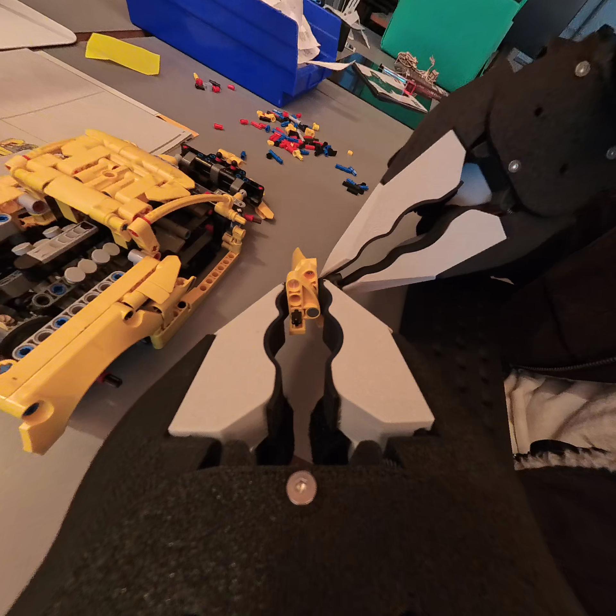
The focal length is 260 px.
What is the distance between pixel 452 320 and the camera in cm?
24.6

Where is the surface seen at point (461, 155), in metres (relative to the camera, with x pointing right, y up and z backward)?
(0.078, 0.077, -0.131)

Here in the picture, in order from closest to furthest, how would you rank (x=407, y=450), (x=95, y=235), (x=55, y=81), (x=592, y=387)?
(x=407, y=450) < (x=95, y=235) < (x=592, y=387) < (x=55, y=81)

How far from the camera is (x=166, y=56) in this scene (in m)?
0.38

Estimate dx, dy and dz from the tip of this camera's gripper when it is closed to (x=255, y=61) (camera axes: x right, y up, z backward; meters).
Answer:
(-0.077, 0.348, -0.227)

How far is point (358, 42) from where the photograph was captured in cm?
96.6

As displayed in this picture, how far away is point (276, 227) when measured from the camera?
0.26 meters

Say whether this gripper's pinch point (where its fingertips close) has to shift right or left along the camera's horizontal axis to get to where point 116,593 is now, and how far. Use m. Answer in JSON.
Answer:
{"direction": "left", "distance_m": 0.028}

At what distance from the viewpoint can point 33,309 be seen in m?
0.13

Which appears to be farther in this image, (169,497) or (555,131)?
(555,131)

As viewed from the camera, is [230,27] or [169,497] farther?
[230,27]

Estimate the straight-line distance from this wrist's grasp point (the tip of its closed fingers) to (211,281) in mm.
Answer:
87

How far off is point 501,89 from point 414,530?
6.76 inches

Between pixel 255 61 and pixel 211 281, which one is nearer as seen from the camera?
pixel 211 281

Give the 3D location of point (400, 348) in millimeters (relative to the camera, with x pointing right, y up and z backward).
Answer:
(32, -14, -89)

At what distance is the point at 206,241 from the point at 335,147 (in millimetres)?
308

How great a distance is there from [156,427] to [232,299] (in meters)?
0.14

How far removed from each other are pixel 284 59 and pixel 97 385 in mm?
457

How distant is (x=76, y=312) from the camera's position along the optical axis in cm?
12.4

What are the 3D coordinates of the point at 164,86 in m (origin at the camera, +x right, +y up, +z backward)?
(-0.188, 0.289, -0.337)

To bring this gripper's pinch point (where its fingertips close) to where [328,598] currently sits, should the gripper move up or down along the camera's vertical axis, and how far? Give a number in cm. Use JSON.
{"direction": "down", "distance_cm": 5.7}

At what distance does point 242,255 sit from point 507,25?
4.398 feet

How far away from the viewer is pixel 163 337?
0.16m

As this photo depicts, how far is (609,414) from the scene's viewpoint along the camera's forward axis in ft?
0.64

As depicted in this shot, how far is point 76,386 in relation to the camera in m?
0.11

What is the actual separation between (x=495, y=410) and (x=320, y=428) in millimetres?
143

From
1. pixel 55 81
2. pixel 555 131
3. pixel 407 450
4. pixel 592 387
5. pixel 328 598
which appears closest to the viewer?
pixel 328 598
